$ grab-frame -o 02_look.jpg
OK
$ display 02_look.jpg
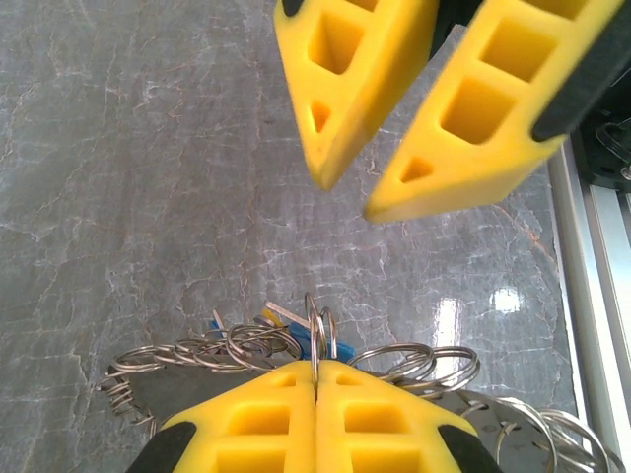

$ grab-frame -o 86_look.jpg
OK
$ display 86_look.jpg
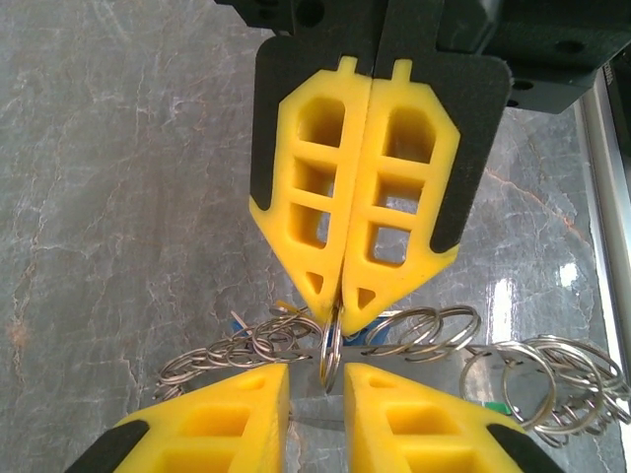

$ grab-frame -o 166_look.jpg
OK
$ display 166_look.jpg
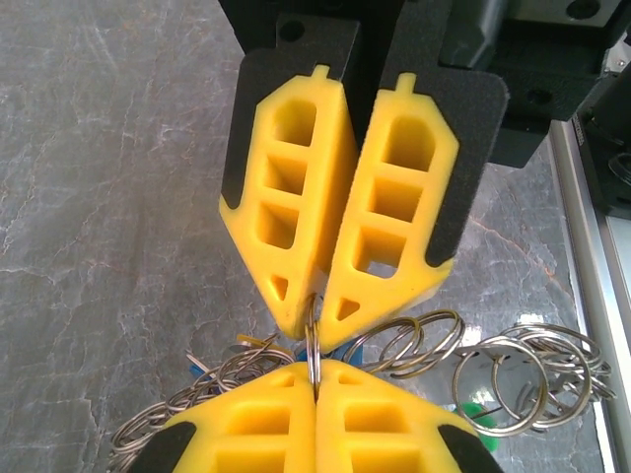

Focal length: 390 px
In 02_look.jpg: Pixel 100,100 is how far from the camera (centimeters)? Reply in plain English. Its depth is about 30.5 centimeters.
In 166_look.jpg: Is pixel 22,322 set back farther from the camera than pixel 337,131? Yes
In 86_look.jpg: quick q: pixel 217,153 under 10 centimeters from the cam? No
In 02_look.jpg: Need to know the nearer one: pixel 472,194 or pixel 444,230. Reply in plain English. Pixel 472,194.
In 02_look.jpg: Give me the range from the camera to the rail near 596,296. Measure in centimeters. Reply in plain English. Its depth is about 26.5 centimeters.
